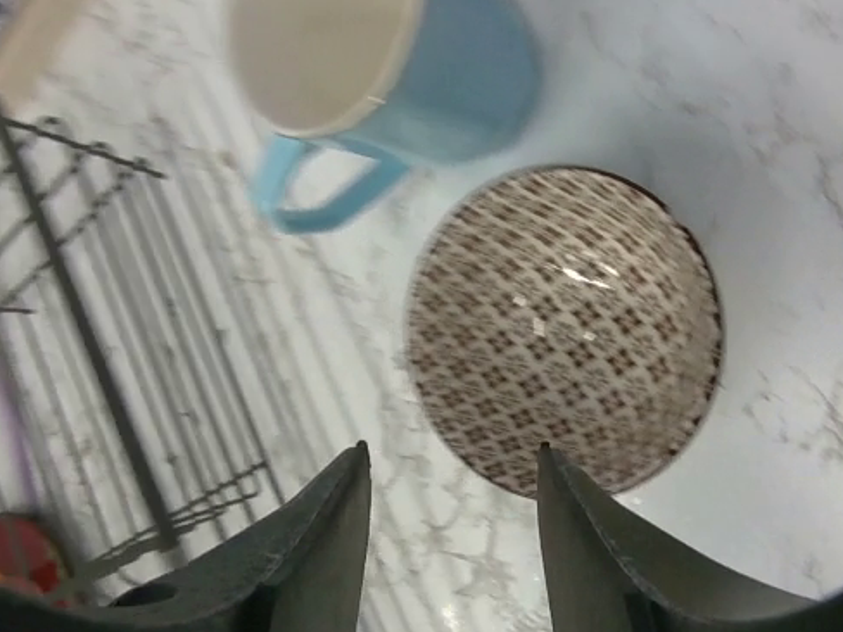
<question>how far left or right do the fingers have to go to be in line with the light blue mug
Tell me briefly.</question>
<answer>Around 17 mm to the left.</answer>
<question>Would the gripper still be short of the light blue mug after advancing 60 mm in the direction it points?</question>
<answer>Yes</answer>
